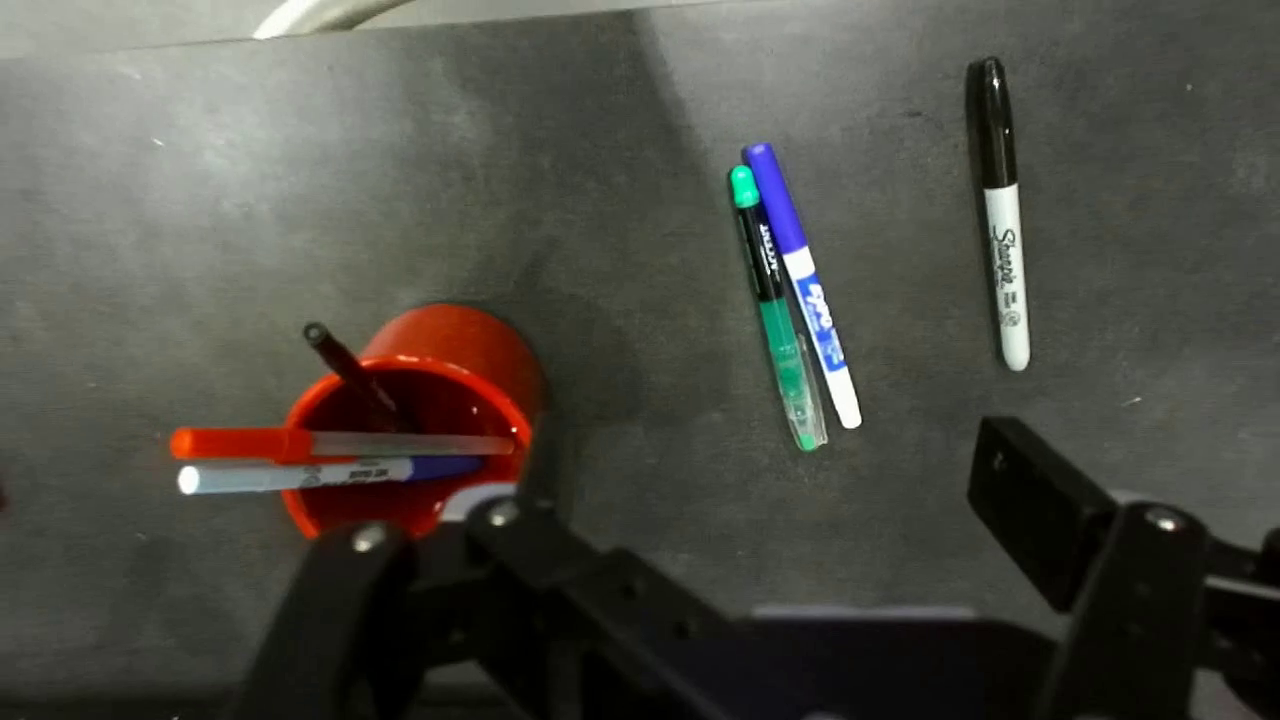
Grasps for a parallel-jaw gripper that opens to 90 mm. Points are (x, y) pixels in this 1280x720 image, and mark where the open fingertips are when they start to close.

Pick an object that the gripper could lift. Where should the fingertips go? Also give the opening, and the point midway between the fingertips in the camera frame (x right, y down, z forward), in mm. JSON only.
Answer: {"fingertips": [[956, 233], [1033, 213]], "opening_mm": 33, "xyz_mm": [150, -59, 312]}

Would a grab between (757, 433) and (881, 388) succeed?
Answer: No

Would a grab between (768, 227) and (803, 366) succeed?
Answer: No

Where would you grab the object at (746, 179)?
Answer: [[734, 322], [844, 283]]

